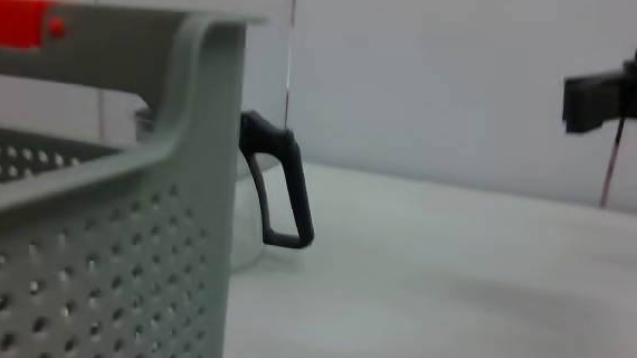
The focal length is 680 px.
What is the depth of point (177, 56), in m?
0.20
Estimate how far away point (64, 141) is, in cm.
33.6
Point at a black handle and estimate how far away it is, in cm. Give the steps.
Position in the image: (260, 138)
Opposite edges: (262, 117), (295, 249)
Size in the image = sqrt((295 - 262)**2 + (249 - 117)**2) = 136 px
Real size ~ 10.3 cm
Distance = focal length * real size / size in the image = 680 * 10.3 / 136 = 51.5 cm
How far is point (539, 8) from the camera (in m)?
0.73
